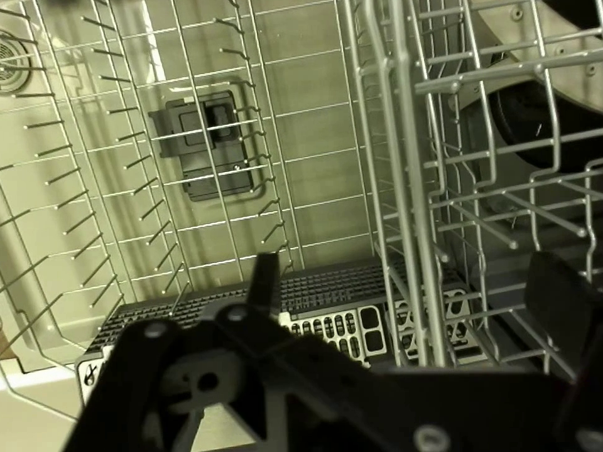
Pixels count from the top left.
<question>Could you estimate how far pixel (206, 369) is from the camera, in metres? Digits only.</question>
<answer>0.113</answer>
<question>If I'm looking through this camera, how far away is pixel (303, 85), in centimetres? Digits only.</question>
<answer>61.1</answer>
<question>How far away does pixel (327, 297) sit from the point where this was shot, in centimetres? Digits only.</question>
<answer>54.6</answer>
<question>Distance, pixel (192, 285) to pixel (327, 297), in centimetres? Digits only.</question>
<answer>23.2</answer>
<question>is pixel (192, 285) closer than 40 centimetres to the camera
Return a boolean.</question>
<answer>False</answer>
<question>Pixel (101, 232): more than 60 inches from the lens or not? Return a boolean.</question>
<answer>False</answer>
